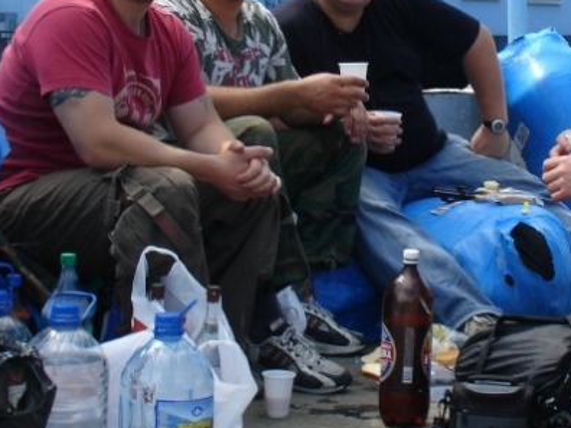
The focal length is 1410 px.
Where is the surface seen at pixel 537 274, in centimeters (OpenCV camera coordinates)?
(94, 23, 529)

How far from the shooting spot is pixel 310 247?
5.30 m

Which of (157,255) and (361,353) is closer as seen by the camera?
(157,255)

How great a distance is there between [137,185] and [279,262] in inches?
32.1

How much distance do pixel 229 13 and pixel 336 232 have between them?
0.92 meters

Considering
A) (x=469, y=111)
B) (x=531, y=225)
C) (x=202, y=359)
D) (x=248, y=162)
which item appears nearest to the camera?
(x=202, y=359)

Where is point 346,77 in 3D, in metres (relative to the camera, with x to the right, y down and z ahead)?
(0.22, -0.50, 5.10)

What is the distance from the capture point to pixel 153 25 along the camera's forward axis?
4.68 meters

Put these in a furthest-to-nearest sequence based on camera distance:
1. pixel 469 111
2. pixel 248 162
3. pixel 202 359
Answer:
pixel 469 111, pixel 248 162, pixel 202 359

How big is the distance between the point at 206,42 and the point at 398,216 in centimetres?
102

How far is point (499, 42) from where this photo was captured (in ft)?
82.2

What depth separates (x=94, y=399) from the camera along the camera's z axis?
3739 millimetres

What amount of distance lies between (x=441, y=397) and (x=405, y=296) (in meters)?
0.44

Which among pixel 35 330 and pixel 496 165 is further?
pixel 496 165

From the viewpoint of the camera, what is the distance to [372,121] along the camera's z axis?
5.45 meters

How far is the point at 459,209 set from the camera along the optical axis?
5617 millimetres

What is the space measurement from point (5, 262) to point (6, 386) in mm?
845

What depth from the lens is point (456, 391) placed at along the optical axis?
399cm

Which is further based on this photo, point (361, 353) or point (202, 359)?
point (361, 353)

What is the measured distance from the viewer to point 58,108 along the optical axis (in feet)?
14.0

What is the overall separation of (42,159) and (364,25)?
188 centimetres

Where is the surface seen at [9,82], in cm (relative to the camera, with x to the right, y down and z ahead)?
(-88, -42, 452)

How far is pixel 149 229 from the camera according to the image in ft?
13.6
